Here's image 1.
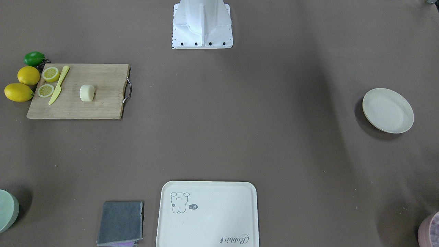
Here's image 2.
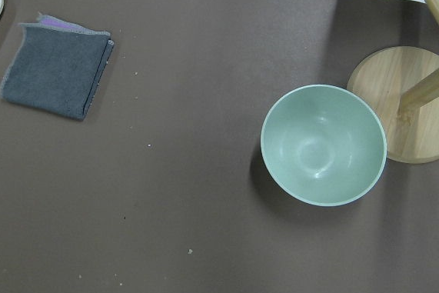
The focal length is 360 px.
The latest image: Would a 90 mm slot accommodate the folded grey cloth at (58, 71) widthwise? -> no
